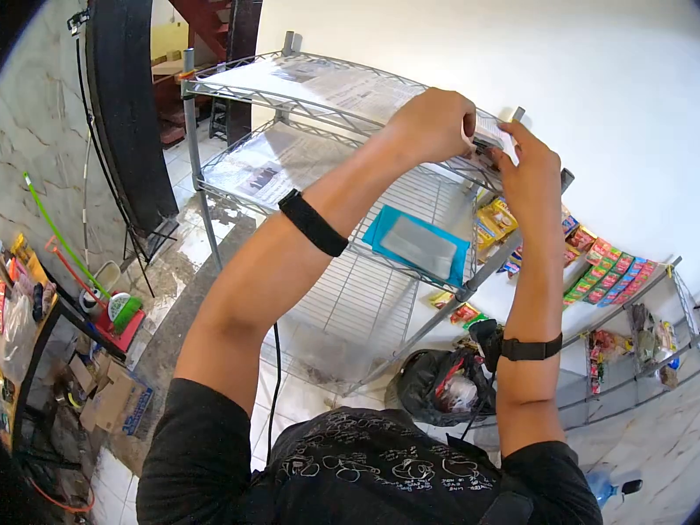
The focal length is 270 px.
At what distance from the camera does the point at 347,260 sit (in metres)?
0.90

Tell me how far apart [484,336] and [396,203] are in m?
0.33

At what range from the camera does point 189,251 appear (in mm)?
1702

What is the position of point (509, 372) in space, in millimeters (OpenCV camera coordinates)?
(193, 138, 269)

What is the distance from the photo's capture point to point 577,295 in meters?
0.69

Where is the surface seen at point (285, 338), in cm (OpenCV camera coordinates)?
(-28.5, 33.3, 113.0)

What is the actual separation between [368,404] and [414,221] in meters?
1.21

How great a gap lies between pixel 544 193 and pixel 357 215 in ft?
0.63

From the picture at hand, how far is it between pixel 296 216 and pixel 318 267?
50 millimetres

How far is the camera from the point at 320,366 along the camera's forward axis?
1251 mm

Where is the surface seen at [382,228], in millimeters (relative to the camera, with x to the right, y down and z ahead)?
(58, -61, 477)

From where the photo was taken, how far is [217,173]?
1.589ft

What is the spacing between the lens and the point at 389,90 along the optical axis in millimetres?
411

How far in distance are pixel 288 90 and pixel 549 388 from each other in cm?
55.4

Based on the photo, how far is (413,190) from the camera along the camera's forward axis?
592 millimetres

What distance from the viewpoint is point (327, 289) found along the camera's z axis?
0.83m

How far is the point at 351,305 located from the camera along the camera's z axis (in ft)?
2.67
